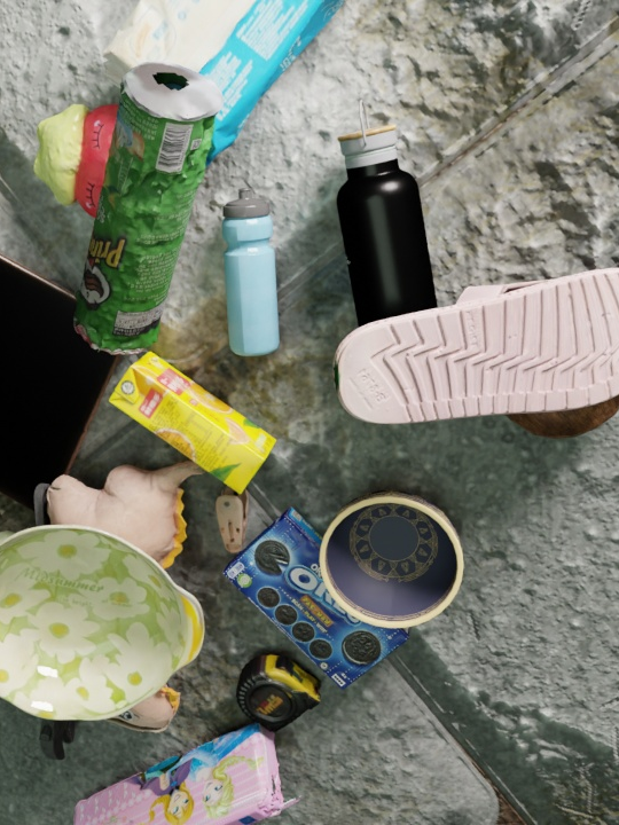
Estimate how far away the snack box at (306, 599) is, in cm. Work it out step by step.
Edges: (255, 538), (374, 665)
Real size across the view ≈ 15.2 cm
Apparent size = √((374 - 255)² + (665 - 538)²) = 174 px
Focal length ≈ 1050 px
Depth = focal length × real size / apparent size = 1050 × 15.2 / 174 = 91.7 cm
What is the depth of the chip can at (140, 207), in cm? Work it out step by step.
Edges: (179, 65), (105, 351)
Real size across the view ≈ 22.0 cm
Apparent size = √((179 - 105)² + (351 - 65)²) = 295 px
Depth = focal length × real size / apparent size = 1050 × 22.0 / 295 = 78.3 cm
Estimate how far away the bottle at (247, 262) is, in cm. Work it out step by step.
Edges: (245, 189), (255, 356)
Real size across the view ≈ 13.2 cm
Apparent size = √((255 - 245)² + (356 - 189)²) = 167 px
Depth = focal length × real size / apparent size = 1050 × 13.2 / 167 = 83.0 cm
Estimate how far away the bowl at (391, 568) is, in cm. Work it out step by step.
Edges: (319, 560), (463, 560)
Real size across the view ≈ 11.8 cm
Apparent size = 463 - 319 = 144 px
Depth = focal length × real size / apparent size = 1050 × 11.8 / 144 = 86.0 cm
